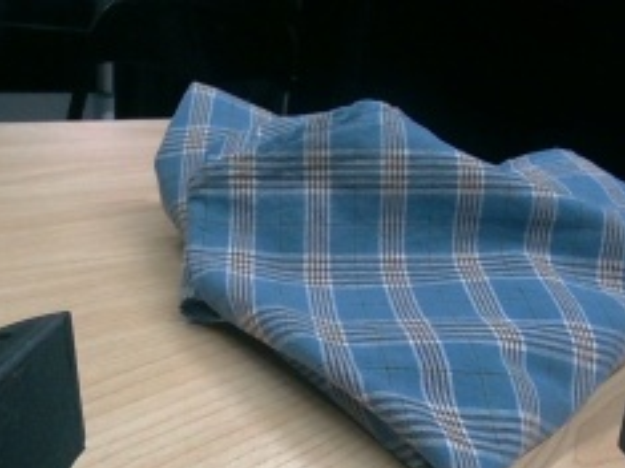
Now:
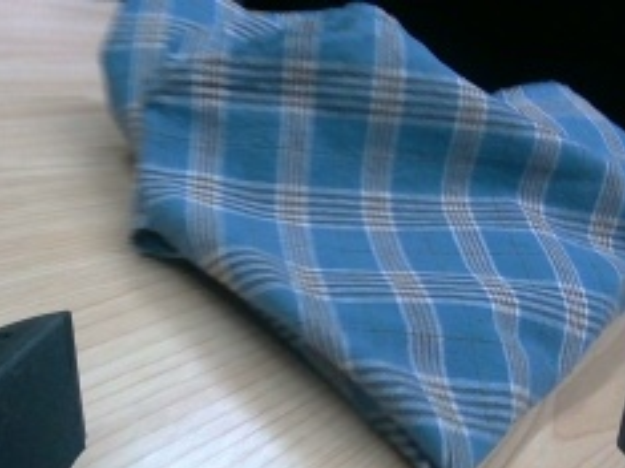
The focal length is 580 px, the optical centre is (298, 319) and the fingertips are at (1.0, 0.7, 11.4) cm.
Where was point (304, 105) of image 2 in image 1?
[323, 186]
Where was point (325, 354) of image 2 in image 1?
[345, 390]
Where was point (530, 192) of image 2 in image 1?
[535, 244]
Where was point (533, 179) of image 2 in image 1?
[536, 232]
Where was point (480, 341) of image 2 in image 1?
[487, 374]
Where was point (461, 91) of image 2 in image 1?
[459, 162]
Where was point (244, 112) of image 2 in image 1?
[272, 197]
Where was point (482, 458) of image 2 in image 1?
out of view
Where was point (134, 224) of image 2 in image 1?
[183, 296]
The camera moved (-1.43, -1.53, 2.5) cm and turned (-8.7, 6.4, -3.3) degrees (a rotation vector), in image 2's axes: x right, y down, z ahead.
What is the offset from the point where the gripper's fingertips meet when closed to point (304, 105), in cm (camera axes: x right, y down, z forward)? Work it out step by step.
Same point in image 1: (323, 186)
Lens distortion: small
Without the rotation = (323, 186) rotated by (8.7, -6.4, 3.3) degrees = (268, 89)
Parallax in x = 268 − 304 = -36 px
Pixels from centre = 268 − 298 = -30 px
Depth = (focal length × move right − pixels from centre × move ahead) / parallax = (580 × (-1.43) − (-30) × 2.5) / (-36) = (-829.4 − (-75)) / (-36) = -754.4 / (-36) = 21.0 cm
Right of the camera = (x − centre x) × depth / focal length = (304 − 298) × 21.0 / 580 = 0.2 cm
Down from the camera = (y − centre y) × depth / focal length = (105 − 319) × 21.0 / 580 = -7.7 cm
Offset = (right, down, depth) − fingertips = (0.2, -7.7, 21.0) − (1.0, 0.7, 11.4) = (-0.8, -8.4, 9.6) cm
Between the fingers? no
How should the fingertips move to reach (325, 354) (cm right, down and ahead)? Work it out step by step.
Same point in image 1: (345, 390)
Lens distortion: small
Without the rotation = (345, 390) rotated by (8.7, -6.4, 3.3) degrees = (278, 302)
Parallax in y = 302 − 354 = -52 px
Pixels from centre = 302 − 319 = -17 px
Depth = (focal length × move down − pixels from centre × move ahead) / parallax = (580 × (-1.53) − (-17) × 2.5) / (-52) = (-887.4 − (-42.5)) / (-52) = -844.9 / (-52) = 16.2 cm
Right of the camera = (x − centre x) × depth / focal length = (325 − 298) × 16.2 / 580 = 0.8 cm
Down from the camera = (y − centre y) × depth / focal length = (354 − 319) × 16.2 / 580 = 1.0 cm
Offset = (right, down, depth) − fingertips = (0.8, 1.0, 16.2) − (1.0, 0.7, 11.4) = (-0.2, 0.3, 4.8) cm
Between the fingers? no
